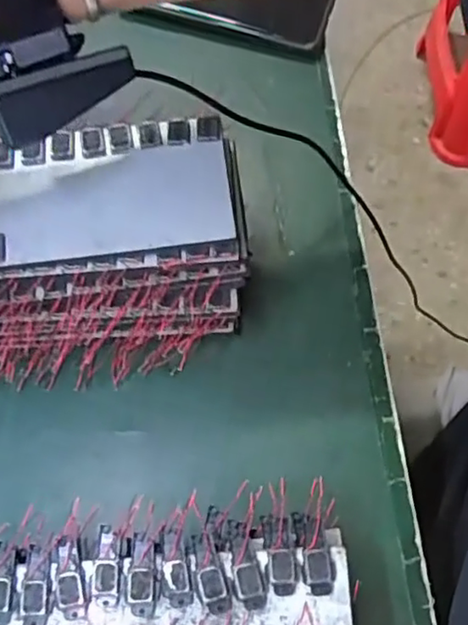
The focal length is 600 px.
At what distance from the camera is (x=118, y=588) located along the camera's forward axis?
0.284 m

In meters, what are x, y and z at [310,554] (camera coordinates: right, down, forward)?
(0.038, 0.121, 0.284)

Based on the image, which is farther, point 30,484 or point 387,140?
point 387,140

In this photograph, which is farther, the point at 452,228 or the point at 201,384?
the point at 452,228

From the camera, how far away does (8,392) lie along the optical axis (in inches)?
15.57

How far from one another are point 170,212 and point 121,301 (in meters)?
0.060

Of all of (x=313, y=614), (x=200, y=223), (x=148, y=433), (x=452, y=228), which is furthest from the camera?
(x=452, y=228)

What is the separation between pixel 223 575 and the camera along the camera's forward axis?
0.282 meters

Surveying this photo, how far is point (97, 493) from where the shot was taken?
36.9 centimetres

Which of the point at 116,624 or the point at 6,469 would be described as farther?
the point at 6,469

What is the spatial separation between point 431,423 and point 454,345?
67.4 cm

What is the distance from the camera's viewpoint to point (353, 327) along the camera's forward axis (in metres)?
0.406

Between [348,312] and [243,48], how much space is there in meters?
0.228

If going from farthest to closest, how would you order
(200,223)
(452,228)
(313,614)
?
1. (452,228)
2. (200,223)
3. (313,614)

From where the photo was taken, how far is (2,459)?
380 mm

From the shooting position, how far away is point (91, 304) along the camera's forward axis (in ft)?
1.212

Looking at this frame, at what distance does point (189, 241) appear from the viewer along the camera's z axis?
34.3cm

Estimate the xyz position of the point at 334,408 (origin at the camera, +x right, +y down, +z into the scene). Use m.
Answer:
(0.065, 0.062, 0.381)

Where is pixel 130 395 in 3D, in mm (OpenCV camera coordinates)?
(-66, 55, 392)

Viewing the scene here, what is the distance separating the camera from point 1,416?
391 millimetres

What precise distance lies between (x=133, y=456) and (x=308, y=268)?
172mm

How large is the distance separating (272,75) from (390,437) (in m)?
0.296

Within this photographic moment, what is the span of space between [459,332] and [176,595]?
39.70 inches
